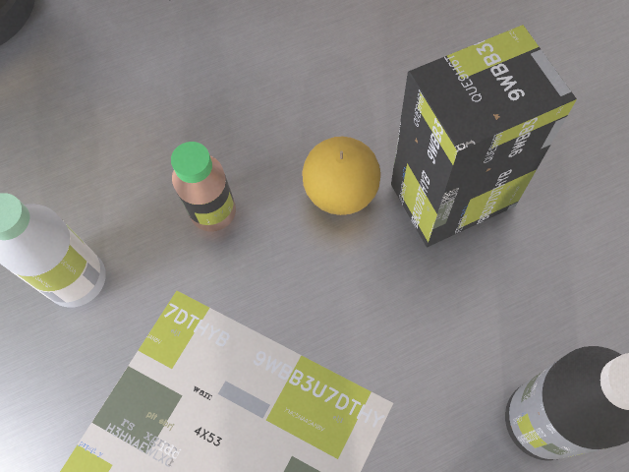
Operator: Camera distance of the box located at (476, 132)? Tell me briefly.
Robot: Estimated at 436 millimeters.
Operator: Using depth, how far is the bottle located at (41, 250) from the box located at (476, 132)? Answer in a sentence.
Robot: I get 319 millimeters.
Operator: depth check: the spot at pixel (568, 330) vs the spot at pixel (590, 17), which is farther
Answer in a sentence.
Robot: The spot at pixel (590, 17) is the more distant one.
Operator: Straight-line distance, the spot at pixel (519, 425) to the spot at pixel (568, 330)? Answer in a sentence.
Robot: My estimate is 109 millimeters.
